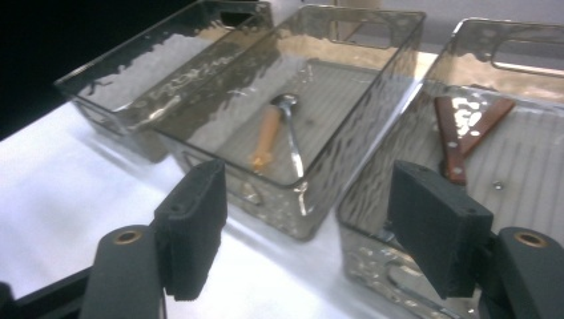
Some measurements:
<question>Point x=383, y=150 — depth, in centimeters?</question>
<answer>19.8 cm</answer>
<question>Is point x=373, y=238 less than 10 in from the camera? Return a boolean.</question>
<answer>True</answer>
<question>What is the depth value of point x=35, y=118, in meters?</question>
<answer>0.519 m</answer>
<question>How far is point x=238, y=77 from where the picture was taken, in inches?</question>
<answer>12.6 in</answer>
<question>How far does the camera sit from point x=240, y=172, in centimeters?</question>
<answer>19.9 cm</answer>
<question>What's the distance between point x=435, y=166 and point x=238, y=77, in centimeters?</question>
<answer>21.9 cm</answer>
